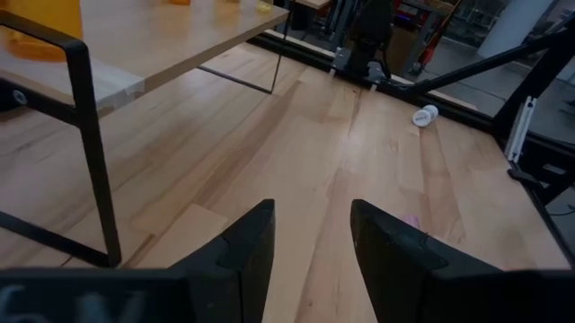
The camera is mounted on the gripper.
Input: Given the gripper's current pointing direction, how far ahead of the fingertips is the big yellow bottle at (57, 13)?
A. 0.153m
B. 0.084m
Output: B.
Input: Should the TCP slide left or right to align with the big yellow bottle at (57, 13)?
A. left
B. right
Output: A.
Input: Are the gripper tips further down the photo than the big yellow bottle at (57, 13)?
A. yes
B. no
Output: A.
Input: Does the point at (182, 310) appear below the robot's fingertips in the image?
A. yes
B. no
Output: A.
